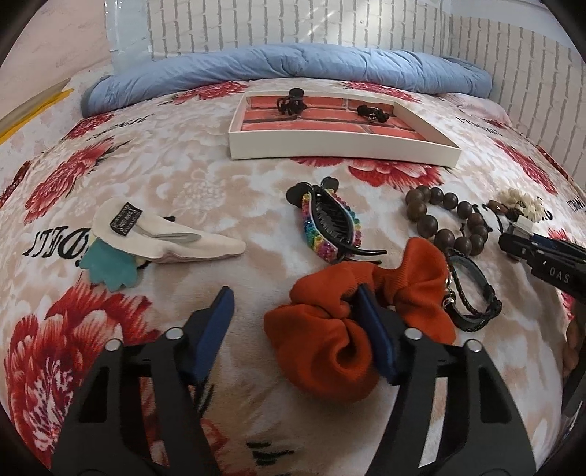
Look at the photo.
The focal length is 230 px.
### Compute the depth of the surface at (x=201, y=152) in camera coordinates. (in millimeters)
267

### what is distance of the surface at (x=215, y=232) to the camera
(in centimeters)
17.4

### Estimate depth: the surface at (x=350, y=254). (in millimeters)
153

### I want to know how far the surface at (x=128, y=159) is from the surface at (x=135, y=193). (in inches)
4.8

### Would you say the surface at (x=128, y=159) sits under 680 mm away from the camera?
Yep

